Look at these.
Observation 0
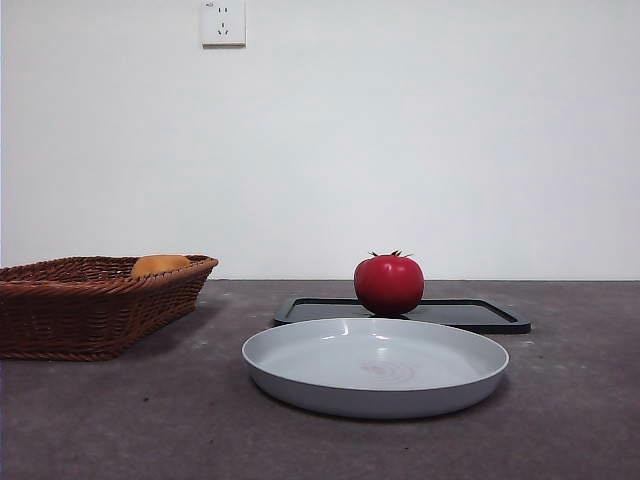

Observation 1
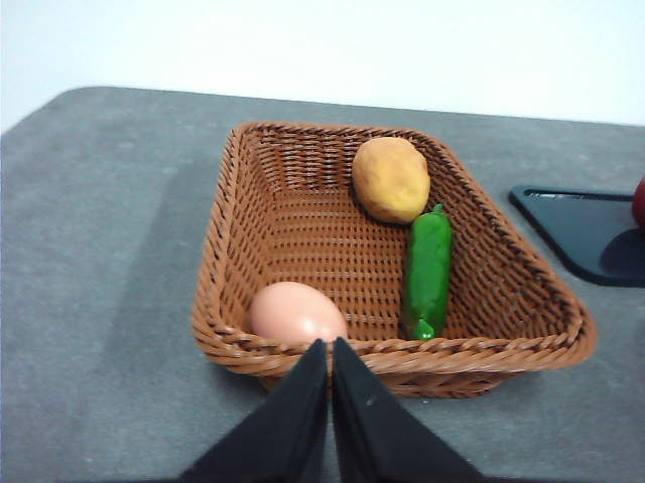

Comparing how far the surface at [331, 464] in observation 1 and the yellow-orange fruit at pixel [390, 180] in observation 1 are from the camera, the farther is the yellow-orange fruit at pixel [390, 180] in observation 1.
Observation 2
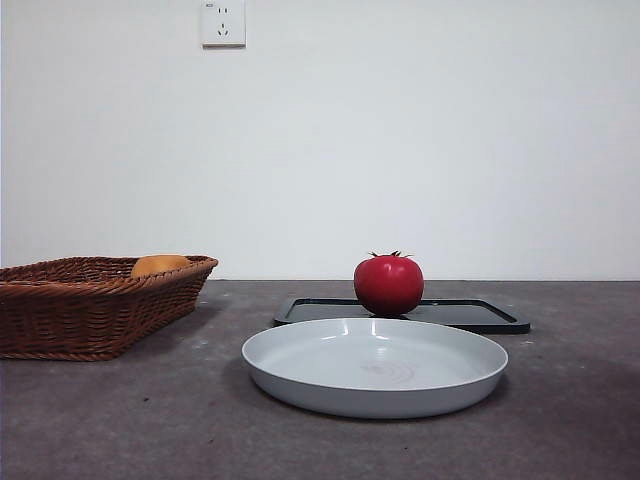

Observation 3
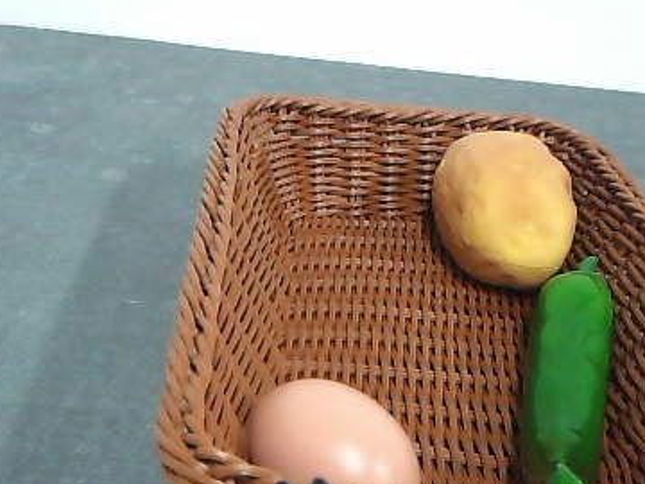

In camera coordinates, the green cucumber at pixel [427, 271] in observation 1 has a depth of 30 cm.
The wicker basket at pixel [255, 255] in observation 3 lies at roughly 34 cm from the camera.
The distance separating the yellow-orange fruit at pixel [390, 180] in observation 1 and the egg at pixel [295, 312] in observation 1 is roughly 17 cm.
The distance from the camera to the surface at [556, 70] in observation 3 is 73 cm.
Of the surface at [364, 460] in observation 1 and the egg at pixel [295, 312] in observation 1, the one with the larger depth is the egg at pixel [295, 312] in observation 1.
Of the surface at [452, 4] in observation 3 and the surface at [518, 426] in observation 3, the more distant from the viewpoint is the surface at [452, 4] in observation 3.
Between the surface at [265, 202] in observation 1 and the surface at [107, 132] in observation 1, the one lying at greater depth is the surface at [107, 132] in observation 1.
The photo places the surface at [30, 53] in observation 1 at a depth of 63 cm.
